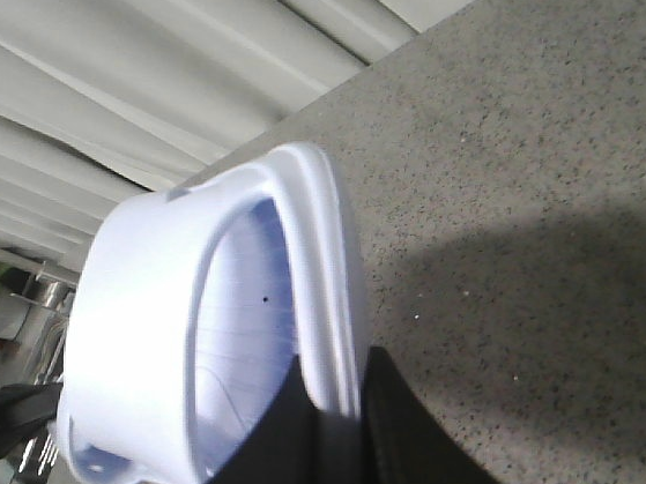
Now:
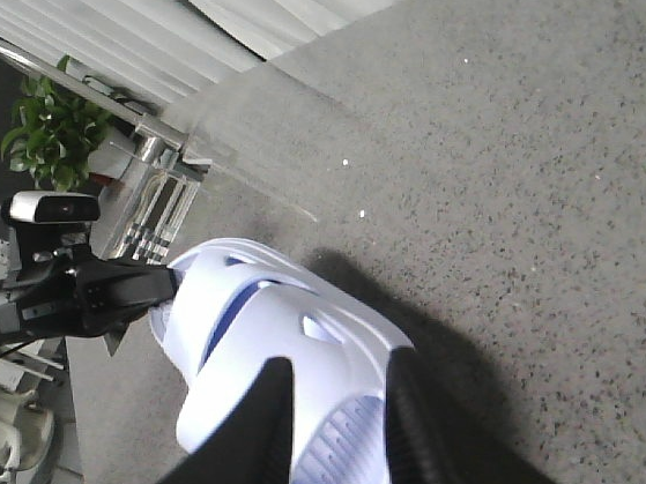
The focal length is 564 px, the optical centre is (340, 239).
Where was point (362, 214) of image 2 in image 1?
hidden
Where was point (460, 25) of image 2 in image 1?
[317, 136]
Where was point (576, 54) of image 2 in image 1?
[395, 140]
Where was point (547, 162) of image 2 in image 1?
[389, 211]
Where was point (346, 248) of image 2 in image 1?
hidden
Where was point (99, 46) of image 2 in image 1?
out of view
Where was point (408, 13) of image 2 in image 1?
[277, 134]
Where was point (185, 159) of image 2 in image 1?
hidden
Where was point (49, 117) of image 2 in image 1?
out of view
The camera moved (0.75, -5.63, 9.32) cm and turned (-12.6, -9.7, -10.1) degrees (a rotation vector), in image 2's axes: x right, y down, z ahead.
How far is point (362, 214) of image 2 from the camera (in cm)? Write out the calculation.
In image 1: hidden, so can't triangulate
Estimated depth ≈ 43.2 cm
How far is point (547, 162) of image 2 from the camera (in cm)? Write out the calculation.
In image 1: (389, 211)
Lens distortion: small
Without the rotation = (389, 211) rotated by (12.6, 9.7, 10.1) degrees = (507, 99)
Parallax in y = 99 − 162 = -63 px
Pixels from centre = 99 − 239 = -140 px
Depth = (focal length × move down − pixels from centre × move ahead) ÷ parallax = (564 × (-5.63) − (-140) × 9.32) ÷ (-63) = (-3175.32 − (-1304.8)) ÷ (-63) = -1870.52 ÷ (-63) = 29.7 cm
